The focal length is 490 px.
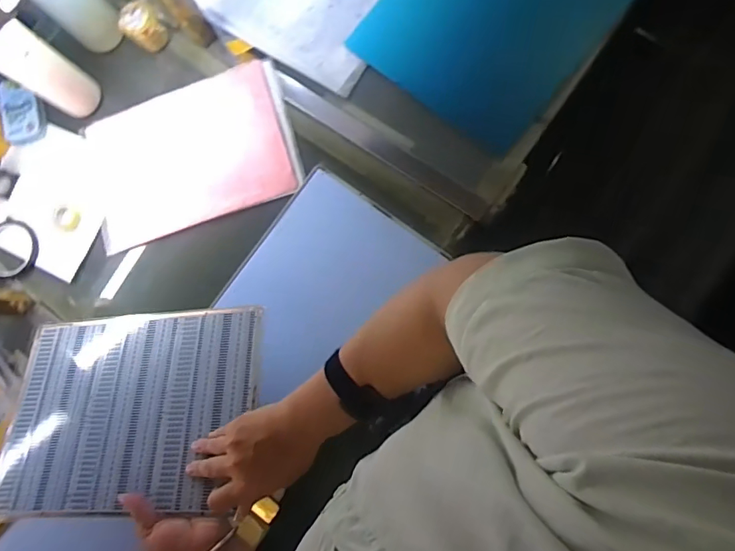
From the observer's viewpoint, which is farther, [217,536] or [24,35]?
[24,35]

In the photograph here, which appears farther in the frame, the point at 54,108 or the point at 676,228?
the point at 676,228

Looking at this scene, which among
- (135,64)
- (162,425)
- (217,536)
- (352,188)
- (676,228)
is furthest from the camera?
(676,228)

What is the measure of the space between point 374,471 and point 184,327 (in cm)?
36.0

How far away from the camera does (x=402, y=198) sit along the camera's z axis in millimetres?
700

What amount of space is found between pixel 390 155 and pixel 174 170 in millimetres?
347

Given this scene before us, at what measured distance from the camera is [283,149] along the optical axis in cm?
71.6

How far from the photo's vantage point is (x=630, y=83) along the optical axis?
1206mm

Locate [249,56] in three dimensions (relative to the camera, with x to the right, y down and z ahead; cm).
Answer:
(-18.2, -33.7, 74.7)

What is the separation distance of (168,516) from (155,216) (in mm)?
439

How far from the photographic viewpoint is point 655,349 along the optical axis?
211mm

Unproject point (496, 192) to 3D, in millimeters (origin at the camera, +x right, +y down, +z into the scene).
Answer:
(178, -116, 704)

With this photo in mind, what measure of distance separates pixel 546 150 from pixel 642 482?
1.264 meters

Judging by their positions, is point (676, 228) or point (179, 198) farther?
point (676, 228)

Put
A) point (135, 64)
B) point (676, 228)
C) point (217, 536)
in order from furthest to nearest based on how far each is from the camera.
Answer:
point (676, 228), point (135, 64), point (217, 536)

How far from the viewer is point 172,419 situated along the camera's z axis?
55.5cm

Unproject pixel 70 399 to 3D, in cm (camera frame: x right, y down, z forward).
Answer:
(-37.6, 15.7, 60.0)

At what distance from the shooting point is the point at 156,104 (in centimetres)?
73.9

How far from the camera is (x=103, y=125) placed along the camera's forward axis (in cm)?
74.8

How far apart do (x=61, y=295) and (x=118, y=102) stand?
32.3 centimetres

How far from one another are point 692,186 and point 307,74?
0.836 m

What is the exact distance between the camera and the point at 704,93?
1.087 m

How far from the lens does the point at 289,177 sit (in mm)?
715
